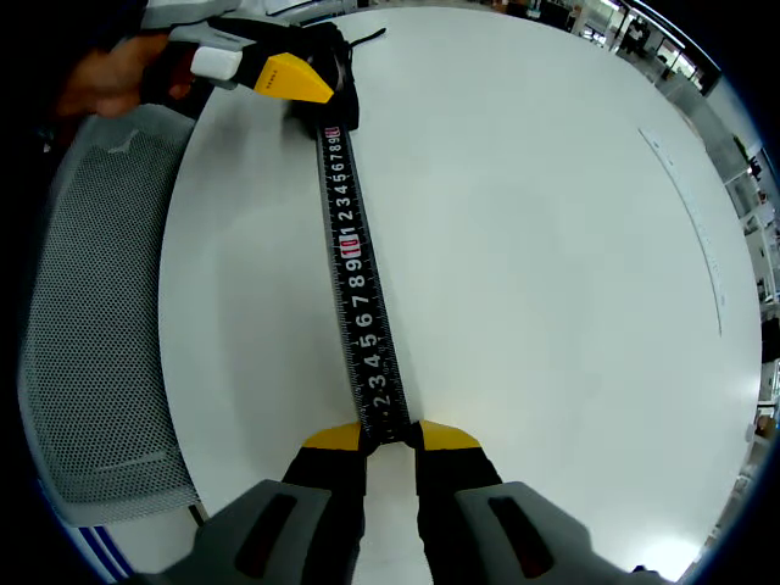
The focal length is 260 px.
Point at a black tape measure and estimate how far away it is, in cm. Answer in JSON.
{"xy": [369, 352], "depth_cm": 11.7}
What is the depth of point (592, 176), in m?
0.148
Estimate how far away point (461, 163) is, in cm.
15.3
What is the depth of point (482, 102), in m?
0.166
